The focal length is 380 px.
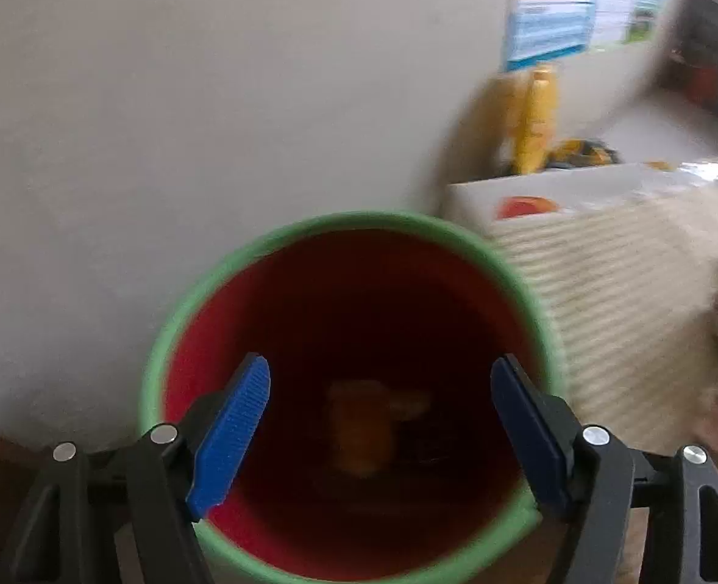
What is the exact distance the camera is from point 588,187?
30.5 centimetres

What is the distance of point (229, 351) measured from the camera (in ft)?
0.92

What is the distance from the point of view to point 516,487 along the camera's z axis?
0.16m

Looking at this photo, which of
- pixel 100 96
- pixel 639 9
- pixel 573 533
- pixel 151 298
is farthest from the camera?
pixel 639 9

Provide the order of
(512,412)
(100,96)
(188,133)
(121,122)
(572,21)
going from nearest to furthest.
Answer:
(512,412) < (100,96) < (121,122) < (188,133) < (572,21)

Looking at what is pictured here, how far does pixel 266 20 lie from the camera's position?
285 millimetres

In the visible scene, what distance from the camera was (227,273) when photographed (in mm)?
248

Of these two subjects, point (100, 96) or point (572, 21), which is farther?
point (572, 21)

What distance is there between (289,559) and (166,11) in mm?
409

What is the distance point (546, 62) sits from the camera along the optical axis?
0.61 m

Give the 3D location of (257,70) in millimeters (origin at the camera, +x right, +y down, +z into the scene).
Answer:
(-107, -221, 322)

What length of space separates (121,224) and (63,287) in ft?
0.35

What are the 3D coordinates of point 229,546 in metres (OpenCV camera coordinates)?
(-0.064, 0.123, 0.143)

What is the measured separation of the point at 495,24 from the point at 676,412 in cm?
58.6

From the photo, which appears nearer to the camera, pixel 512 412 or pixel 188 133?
pixel 512 412

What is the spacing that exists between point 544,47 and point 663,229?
1.762 ft

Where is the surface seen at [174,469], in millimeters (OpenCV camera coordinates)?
(-41, 39, 68)

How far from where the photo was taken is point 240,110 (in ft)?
1.13

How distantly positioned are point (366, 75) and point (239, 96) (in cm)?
16.8

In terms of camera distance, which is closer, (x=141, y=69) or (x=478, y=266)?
(x=478, y=266)

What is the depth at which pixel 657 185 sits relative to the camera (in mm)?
306

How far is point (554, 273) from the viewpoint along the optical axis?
25.2 centimetres

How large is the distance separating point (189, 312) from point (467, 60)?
0.53 m
